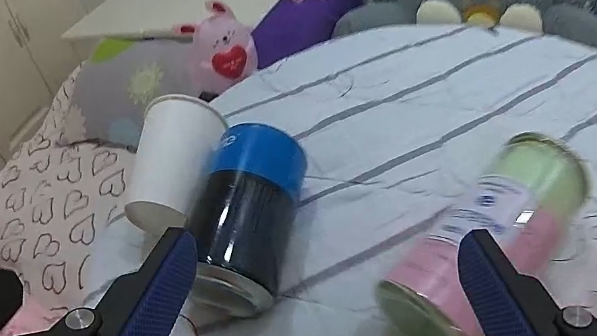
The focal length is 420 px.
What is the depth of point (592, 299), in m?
0.201
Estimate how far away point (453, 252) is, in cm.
18.4
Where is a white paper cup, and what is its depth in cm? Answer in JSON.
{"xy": [181, 131], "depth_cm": 28.8}
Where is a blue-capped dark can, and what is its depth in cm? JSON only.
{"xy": [240, 220], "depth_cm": 22.6}
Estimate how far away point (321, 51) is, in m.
0.448
